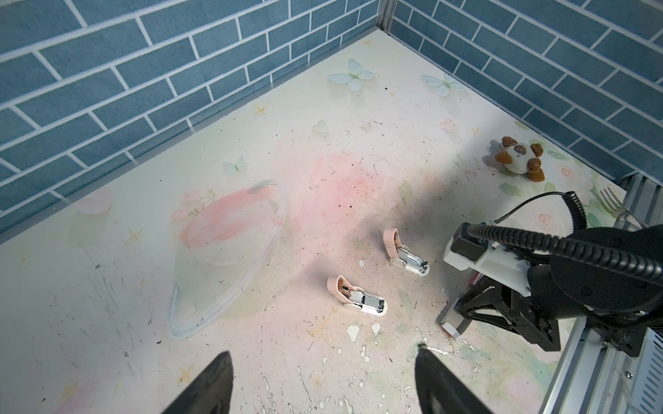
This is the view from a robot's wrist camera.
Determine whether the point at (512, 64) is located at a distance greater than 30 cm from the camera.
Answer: yep
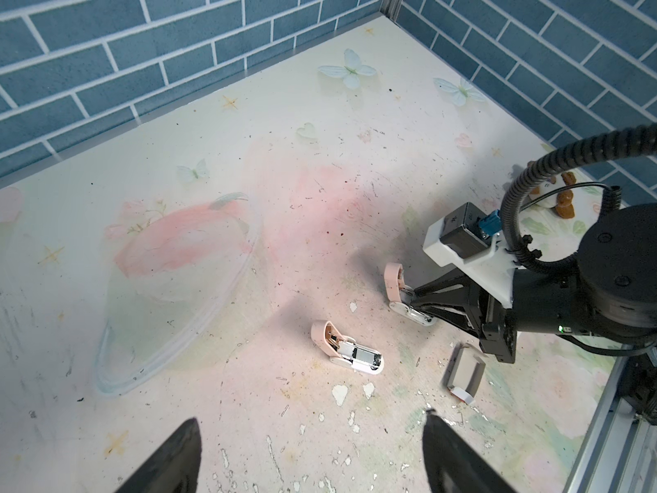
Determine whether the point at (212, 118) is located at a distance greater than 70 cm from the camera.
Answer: nope
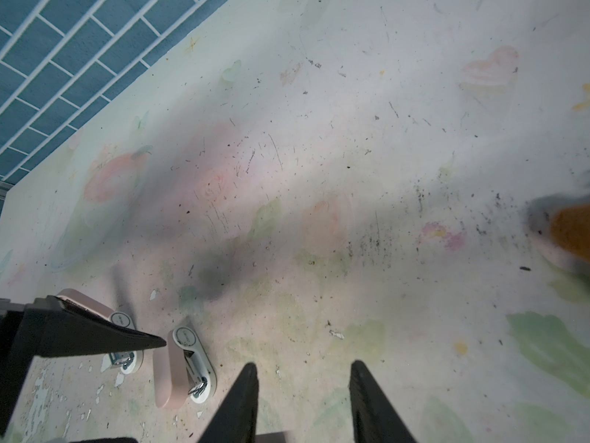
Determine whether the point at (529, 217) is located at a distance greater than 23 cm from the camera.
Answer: nope
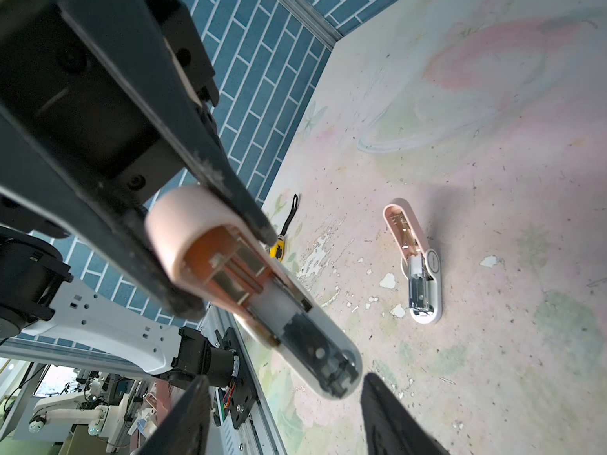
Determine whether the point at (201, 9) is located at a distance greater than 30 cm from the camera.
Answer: yep
